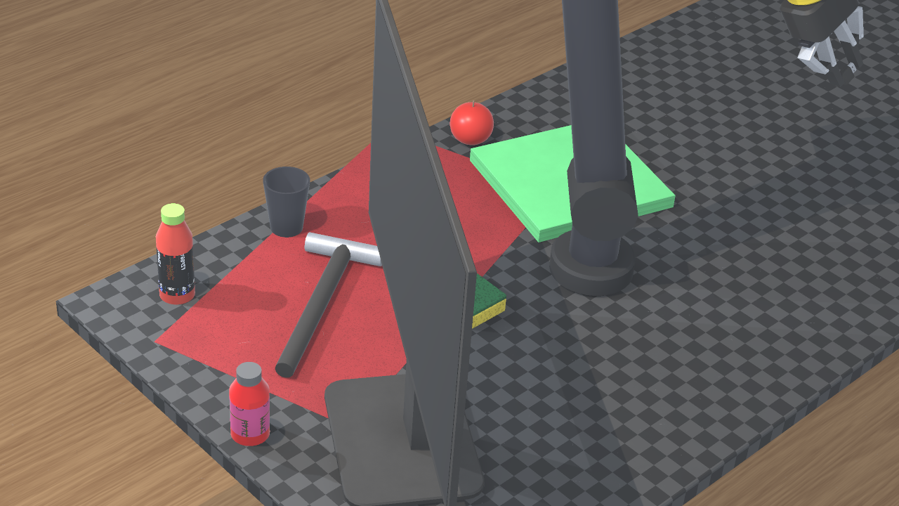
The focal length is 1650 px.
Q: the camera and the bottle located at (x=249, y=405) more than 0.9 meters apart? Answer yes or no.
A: Yes
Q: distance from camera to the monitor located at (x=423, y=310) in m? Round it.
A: 1.8
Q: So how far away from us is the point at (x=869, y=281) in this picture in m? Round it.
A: 2.3
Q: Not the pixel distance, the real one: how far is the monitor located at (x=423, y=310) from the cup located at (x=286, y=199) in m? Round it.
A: 0.6
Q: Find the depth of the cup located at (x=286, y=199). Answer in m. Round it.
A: 2.3
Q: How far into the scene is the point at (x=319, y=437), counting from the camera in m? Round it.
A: 2.0
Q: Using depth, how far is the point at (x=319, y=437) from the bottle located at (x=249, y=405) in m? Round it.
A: 0.1
